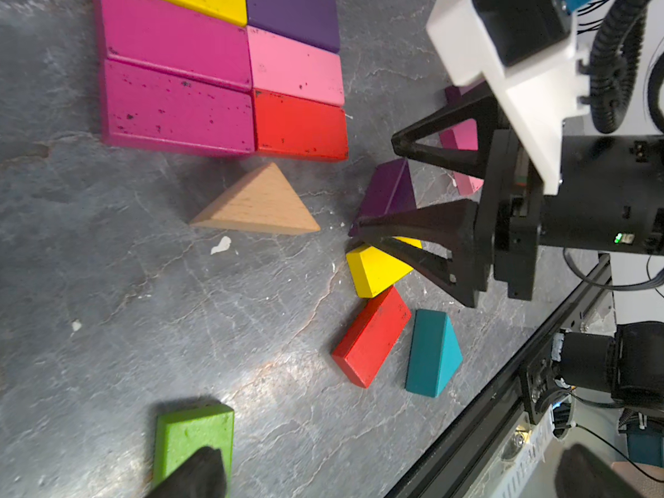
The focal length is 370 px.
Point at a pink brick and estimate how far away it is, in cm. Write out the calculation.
Location: (297, 70)
Opposite edges: (289, 95), (300, 42)
Span in the image = sqrt((300 - 289)^2 + (95 - 42)^2) = 54 px
Actual span: about 3.0 cm
Distance = focal length * actual span / span in the image = 370 * 3.0 / 54 = 20.6 cm
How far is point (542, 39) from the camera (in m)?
0.13
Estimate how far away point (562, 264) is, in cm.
53.4
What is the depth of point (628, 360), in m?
0.40
